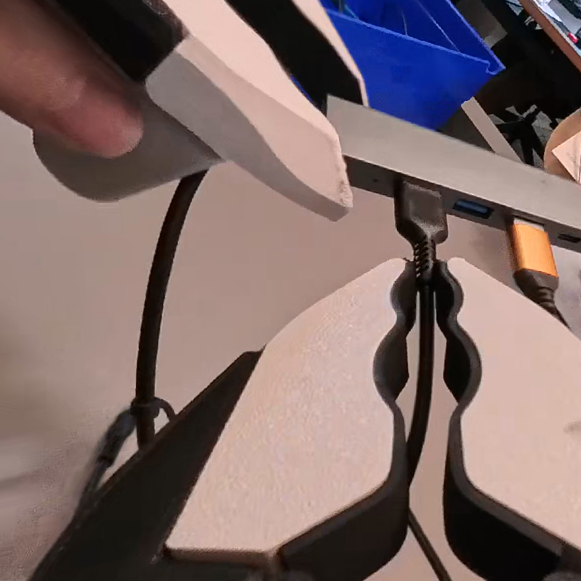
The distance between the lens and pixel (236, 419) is 0.09m.
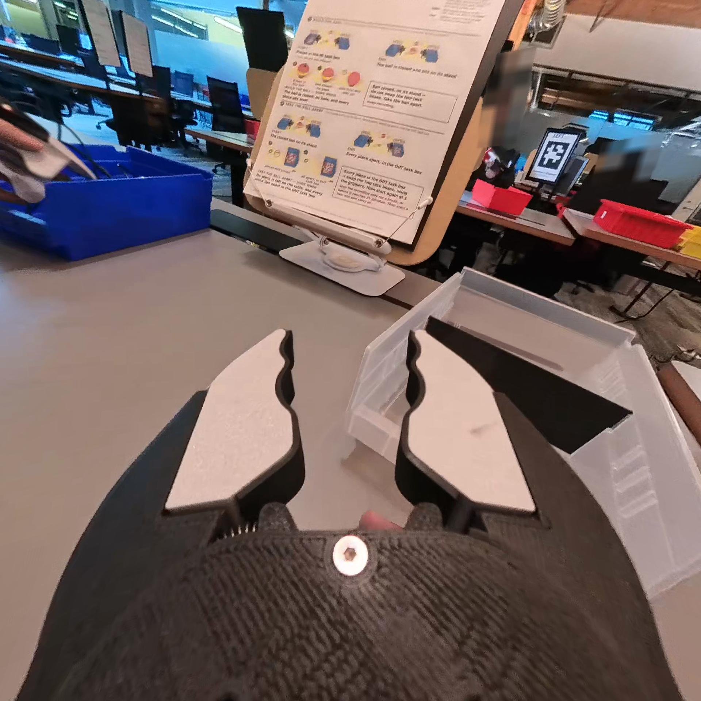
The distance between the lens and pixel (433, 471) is 0.07m.
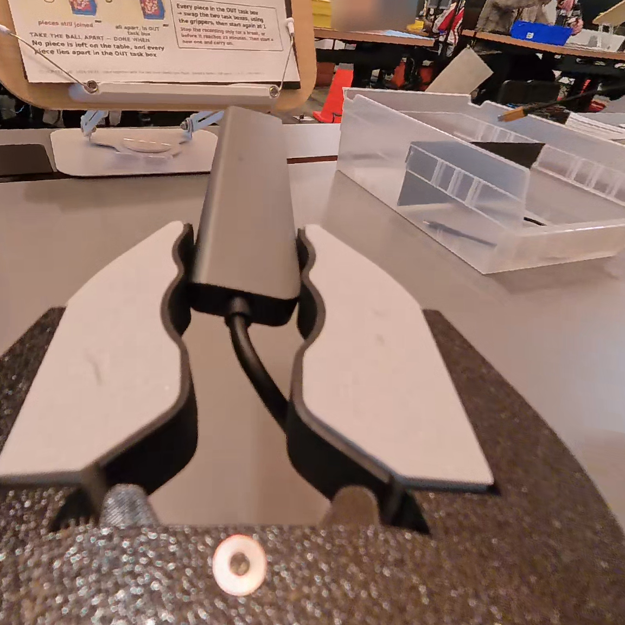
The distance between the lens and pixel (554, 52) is 3.08m.
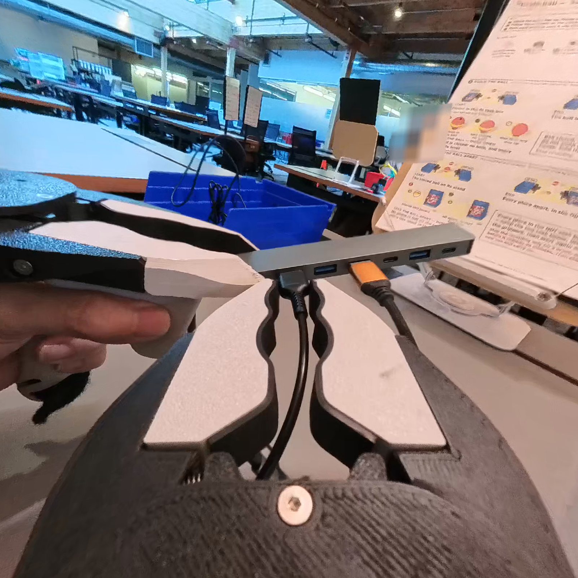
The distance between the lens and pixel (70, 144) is 0.90m.
